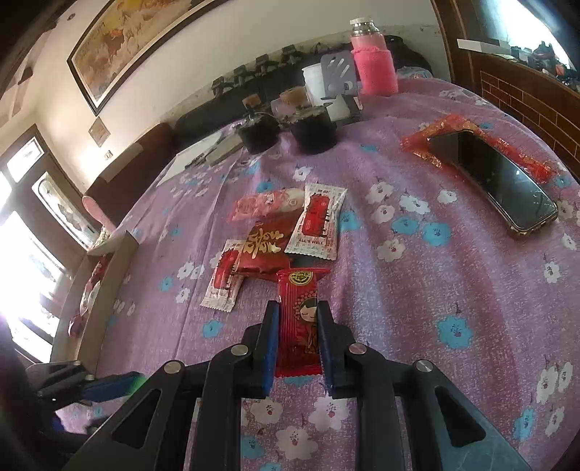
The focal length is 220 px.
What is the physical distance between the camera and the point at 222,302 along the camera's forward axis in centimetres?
17.7

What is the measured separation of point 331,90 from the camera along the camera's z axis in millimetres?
278

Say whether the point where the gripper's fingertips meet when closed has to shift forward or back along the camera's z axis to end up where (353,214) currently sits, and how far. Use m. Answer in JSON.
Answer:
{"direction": "forward", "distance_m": 0.053}

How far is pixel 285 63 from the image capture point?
106.7 cm

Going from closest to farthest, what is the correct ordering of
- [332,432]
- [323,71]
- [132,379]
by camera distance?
[332,432]
[132,379]
[323,71]

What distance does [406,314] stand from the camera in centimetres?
11.8

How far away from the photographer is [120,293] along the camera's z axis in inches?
10.32

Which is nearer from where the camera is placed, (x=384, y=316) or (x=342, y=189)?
(x=384, y=316)

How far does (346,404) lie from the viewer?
3.88 inches

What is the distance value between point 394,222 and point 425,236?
0.028 m

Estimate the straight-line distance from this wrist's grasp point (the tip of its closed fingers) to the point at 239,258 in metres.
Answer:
0.075

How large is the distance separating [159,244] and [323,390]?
30.0cm

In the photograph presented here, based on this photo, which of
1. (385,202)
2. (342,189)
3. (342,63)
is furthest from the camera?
(342,63)

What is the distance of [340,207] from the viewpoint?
0.613 ft

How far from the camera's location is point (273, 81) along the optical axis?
1.115 meters

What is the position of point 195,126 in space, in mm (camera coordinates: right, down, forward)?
(-740, -908, 1352)

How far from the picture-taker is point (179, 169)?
52.0 cm

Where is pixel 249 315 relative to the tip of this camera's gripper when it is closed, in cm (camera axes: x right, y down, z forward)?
(-3.6, 1.3, 3.3)

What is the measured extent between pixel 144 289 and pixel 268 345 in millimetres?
243

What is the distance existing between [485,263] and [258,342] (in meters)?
0.149

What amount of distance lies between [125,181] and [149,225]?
1.230m

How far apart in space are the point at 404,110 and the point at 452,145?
140 mm

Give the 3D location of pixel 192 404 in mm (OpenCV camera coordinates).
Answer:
(-38, 57, 60)

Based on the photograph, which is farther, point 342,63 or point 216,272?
point 342,63

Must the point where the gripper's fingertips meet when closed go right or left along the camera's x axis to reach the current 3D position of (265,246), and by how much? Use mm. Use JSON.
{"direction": "left", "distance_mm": 25}

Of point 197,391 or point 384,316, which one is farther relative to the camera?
point 384,316

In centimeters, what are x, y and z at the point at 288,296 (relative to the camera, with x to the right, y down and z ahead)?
(-0.4, 2.6, 12.3)
